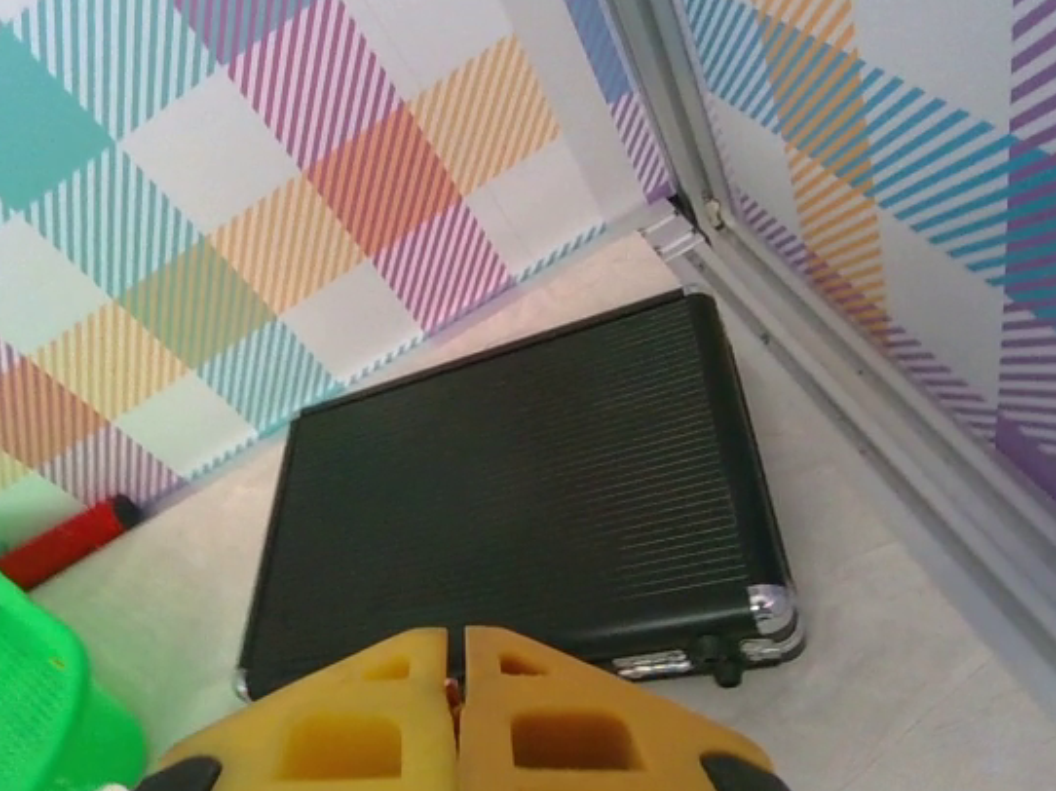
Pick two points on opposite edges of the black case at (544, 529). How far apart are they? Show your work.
True size ≈ 29.3 cm
Endpoints: (252, 605), (762, 473)
Size in the image = sqrt((762 - 252)^2 + (605 - 473)^2) = 527 px
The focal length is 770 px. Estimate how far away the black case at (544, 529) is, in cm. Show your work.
Distance from the camera = focal length * true size / size in the image = 770 * 29.3 / 527 = 42.8 cm
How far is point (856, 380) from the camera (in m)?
0.46
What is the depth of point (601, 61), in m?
0.55
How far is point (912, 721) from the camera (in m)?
0.32
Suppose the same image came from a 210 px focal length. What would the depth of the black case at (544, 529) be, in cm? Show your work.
Distance from the camera = focal length * true size / size in the image = 210 * 29.3 / 527 = 11.7 cm
